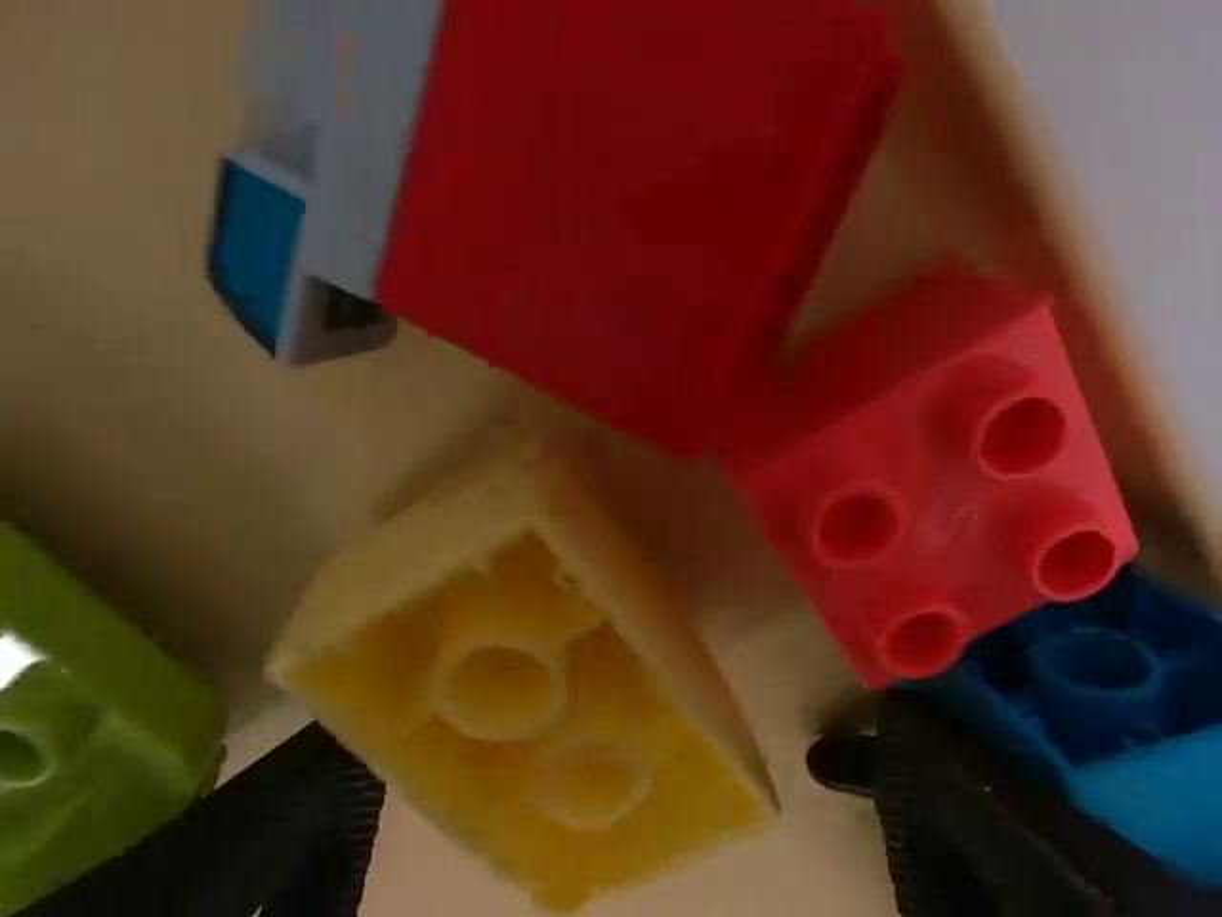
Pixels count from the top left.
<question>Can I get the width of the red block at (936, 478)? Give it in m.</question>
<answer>0.032</answer>
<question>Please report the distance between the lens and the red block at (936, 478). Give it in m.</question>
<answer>0.072</answer>
